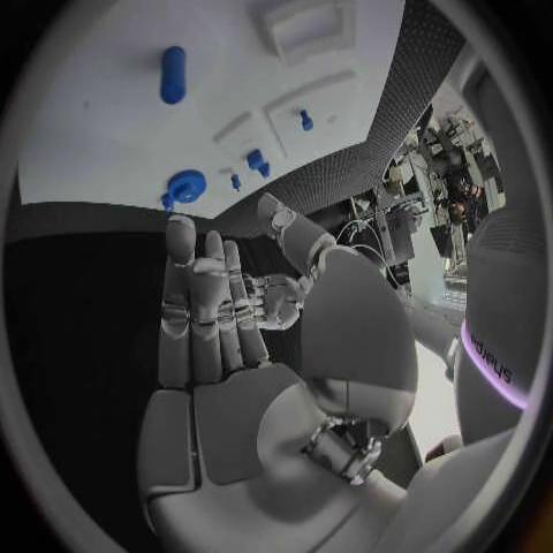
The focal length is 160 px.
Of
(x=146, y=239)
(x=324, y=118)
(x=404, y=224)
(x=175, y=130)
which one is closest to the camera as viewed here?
(x=175, y=130)

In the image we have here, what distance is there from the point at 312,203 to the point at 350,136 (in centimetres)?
33.7

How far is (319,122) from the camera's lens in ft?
0.563

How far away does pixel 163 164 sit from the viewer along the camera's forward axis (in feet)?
0.482

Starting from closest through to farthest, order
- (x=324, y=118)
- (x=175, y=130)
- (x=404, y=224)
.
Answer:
(x=175, y=130)
(x=324, y=118)
(x=404, y=224)

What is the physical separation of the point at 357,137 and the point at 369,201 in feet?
4.900

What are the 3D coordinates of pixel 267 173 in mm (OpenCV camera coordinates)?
(-10, -132, 232)

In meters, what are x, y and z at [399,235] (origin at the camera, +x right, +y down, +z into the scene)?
(1.077, -0.269, 1.057)

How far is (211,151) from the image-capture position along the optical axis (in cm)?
17.0

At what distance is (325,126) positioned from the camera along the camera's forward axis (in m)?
0.180

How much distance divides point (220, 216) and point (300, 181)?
0.219 metres

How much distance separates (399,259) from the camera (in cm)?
105.7

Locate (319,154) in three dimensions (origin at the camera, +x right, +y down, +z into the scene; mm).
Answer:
(88, -185, 257)

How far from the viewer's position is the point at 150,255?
284 mm

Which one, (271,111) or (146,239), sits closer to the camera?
(271,111)

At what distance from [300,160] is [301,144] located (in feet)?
0.166

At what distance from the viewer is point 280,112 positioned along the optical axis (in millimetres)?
143

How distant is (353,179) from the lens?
41.9cm

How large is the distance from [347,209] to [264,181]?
3.915 ft

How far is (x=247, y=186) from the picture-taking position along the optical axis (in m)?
0.291

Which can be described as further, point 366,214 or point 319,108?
point 366,214

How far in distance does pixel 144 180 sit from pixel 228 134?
12.5 centimetres
